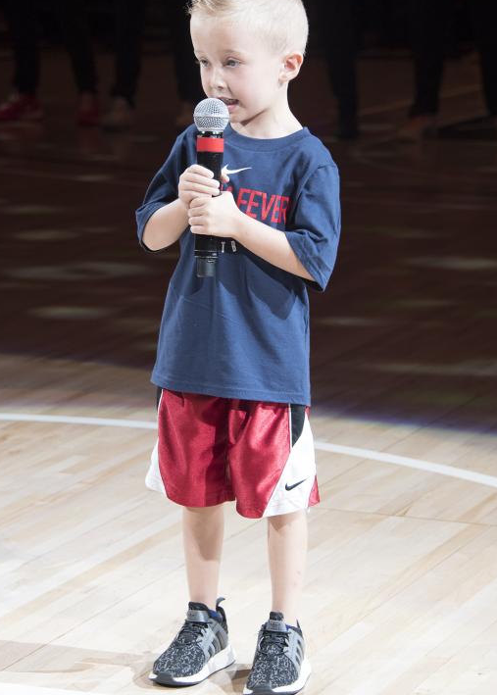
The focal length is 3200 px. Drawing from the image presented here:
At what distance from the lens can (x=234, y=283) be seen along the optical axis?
449 centimetres

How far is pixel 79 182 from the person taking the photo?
13.7 metres

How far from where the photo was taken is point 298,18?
14.7ft

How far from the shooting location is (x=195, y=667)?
4622 mm

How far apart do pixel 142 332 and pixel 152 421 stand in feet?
5.67

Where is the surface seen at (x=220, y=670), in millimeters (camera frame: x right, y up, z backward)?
(-42, -476, -4720)

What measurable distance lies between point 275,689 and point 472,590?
34.0 inches

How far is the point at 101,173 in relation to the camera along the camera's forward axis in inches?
553

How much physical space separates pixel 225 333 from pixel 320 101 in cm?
1480

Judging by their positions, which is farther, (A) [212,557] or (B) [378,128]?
(B) [378,128]

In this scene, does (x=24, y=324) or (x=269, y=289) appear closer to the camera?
(x=269, y=289)

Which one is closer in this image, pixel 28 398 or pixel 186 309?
pixel 186 309

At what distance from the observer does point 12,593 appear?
5292mm

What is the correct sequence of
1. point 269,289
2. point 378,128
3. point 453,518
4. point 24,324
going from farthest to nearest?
point 378,128
point 24,324
point 453,518
point 269,289

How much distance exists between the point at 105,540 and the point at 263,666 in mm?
1261

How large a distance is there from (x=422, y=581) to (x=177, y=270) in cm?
102

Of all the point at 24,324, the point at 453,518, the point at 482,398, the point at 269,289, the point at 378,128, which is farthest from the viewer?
the point at 378,128

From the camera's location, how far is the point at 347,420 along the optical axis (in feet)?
23.8

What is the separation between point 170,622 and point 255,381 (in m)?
0.71

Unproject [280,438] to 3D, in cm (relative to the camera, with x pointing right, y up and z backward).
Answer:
(5, -13, -454)

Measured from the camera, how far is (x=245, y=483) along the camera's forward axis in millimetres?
4537

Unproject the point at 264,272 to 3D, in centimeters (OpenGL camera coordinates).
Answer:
(2, 11, -449)

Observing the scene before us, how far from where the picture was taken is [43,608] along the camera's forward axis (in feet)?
17.0
